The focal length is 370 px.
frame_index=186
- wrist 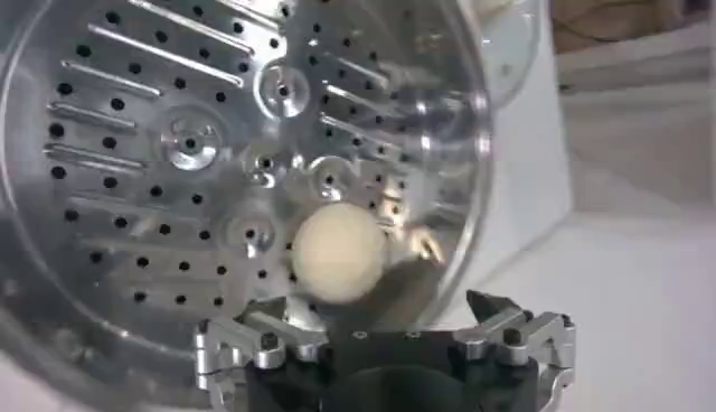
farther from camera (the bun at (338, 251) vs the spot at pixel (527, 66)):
spot at pixel (527, 66)
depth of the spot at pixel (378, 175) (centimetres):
30.1
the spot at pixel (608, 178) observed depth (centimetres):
77.0
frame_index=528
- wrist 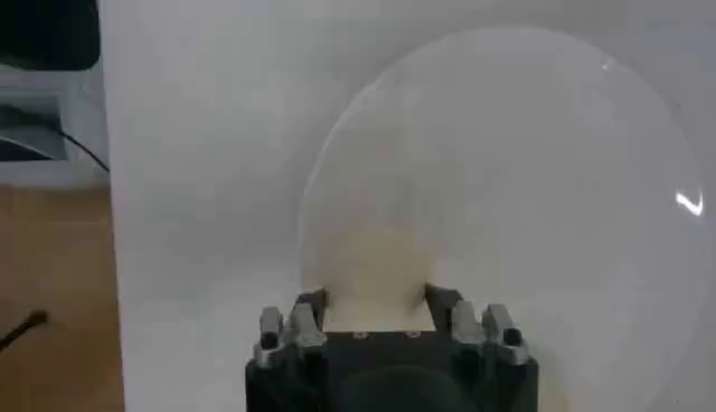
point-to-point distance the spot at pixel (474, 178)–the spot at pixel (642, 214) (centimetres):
14.3
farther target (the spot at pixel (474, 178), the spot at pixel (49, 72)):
spot at pixel (49, 72)
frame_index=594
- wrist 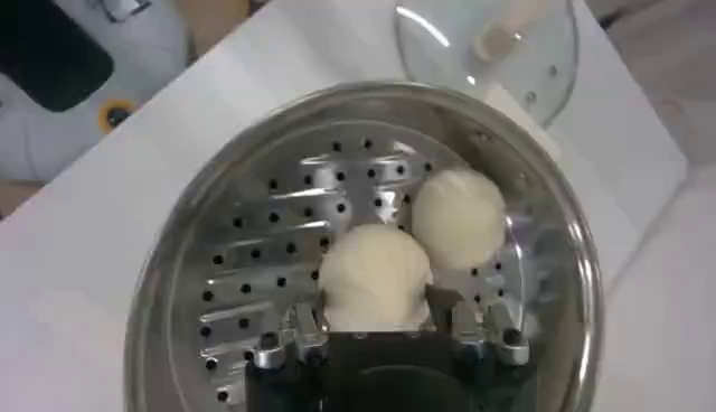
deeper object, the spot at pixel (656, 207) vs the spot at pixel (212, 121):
spot at pixel (656, 207)
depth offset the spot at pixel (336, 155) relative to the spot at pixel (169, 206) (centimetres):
-9.9
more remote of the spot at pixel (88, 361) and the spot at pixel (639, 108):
spot at pixel (639, 108)
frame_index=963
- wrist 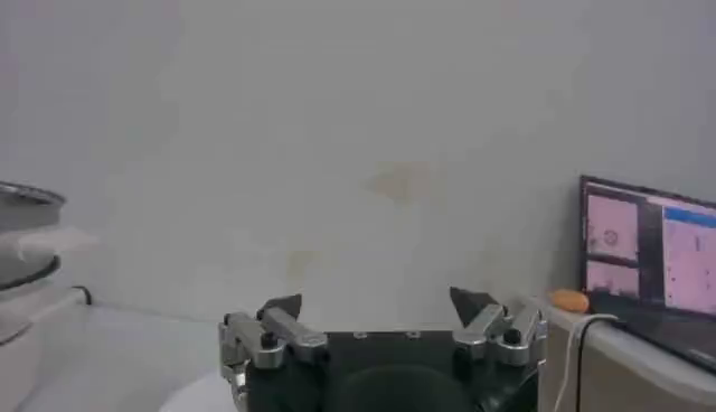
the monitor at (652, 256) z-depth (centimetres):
70.2
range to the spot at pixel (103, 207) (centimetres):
65.8
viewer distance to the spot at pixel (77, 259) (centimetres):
65.5
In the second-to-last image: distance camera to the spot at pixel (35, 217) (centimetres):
33.7
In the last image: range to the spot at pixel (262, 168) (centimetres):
66.6
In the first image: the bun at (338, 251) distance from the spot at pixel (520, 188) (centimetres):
47.5
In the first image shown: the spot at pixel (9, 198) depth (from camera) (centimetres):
19.2
